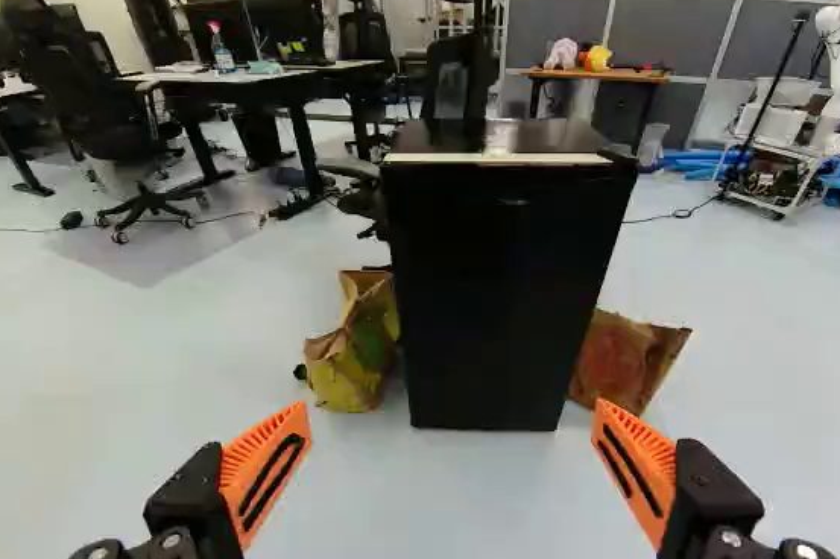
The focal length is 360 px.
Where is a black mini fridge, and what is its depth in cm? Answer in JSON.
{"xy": [502, 292], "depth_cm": 79.5}
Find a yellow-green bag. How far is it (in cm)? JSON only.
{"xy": [351, 350], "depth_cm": 113.6}
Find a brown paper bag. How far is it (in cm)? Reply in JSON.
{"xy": [625, 359], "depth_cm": 110.0}
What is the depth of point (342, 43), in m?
2.40
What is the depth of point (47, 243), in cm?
213.5
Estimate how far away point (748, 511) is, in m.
0.11
